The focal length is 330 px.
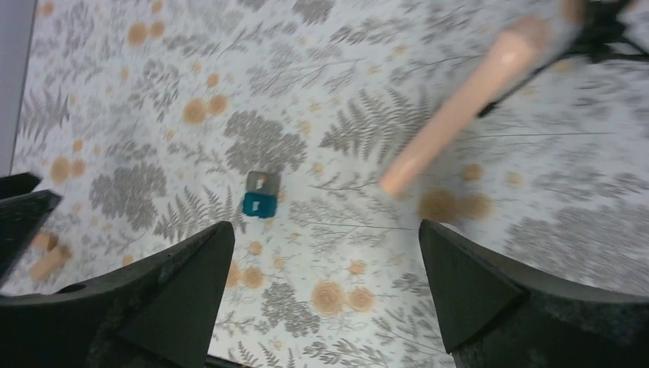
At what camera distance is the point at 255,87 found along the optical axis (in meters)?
0.462

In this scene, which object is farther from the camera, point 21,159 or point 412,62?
point 21,159

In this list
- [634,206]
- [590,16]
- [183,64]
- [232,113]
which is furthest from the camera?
[183,64]

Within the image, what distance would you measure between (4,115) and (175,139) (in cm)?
38.1

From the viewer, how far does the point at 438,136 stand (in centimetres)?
35.9

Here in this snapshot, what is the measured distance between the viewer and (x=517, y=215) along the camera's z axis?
1.174 ft

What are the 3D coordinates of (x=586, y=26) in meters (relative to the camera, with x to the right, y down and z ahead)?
(0.236, -0.147, 0.299)

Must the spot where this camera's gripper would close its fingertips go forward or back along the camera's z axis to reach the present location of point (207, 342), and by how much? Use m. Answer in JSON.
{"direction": "back", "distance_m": 0.029}

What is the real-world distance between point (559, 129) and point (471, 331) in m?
0.346

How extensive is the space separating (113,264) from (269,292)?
0.268m

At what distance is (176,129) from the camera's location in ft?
1.623

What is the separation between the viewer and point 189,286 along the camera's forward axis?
10.3 centimetres

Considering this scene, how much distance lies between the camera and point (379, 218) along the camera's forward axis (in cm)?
40.0

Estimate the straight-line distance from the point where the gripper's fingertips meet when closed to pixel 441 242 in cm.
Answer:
5.1

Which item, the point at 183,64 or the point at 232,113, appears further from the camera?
the point at 183,64

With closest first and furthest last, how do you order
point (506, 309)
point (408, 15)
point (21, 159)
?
point (506, 309)
point (408, 15)
point (21, 159)

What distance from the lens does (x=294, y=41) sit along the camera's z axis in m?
0.450

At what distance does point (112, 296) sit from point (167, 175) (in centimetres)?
46.8

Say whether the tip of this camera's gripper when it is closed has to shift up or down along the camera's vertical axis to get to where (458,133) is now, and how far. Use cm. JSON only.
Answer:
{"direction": "up", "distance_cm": 8.1}

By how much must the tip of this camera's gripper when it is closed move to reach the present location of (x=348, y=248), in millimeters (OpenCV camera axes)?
(27, 56, 259)

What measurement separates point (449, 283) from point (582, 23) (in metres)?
0.331

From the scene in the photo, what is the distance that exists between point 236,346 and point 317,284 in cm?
14.5

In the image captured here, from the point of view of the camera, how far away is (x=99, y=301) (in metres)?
0.064

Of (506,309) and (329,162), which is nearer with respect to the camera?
(506,309)

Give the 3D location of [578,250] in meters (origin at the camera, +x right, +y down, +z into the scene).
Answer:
(0.260, 0.065, 0.339)

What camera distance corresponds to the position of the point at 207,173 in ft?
1.552

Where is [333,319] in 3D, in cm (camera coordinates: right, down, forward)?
(0.7, 16.2, 40.7)
